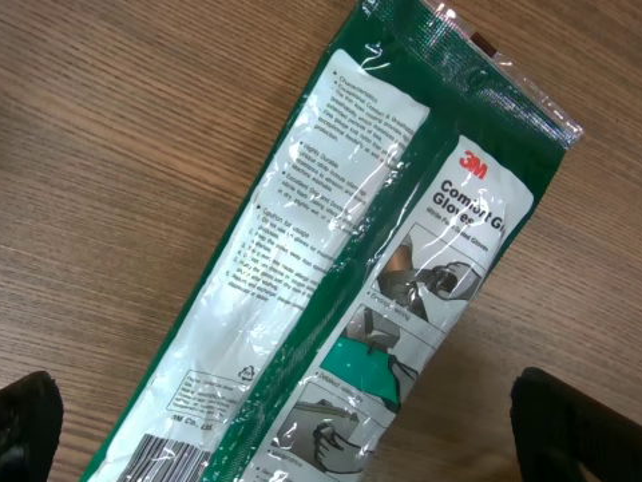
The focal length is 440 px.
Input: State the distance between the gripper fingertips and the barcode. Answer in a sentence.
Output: From the fingertips, the distance to the barcode comes to 0.143 m.
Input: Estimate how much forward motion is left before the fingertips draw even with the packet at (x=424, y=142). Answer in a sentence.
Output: Along the tool axis, the packet sits beyond the tool tip by 0.131 m.
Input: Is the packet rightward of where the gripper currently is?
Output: Yes
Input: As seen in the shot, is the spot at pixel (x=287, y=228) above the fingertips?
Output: Yes.
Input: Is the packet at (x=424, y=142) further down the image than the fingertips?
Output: No.
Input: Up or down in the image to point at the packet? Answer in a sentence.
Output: In image space, the end effector points at the packet after moving up.
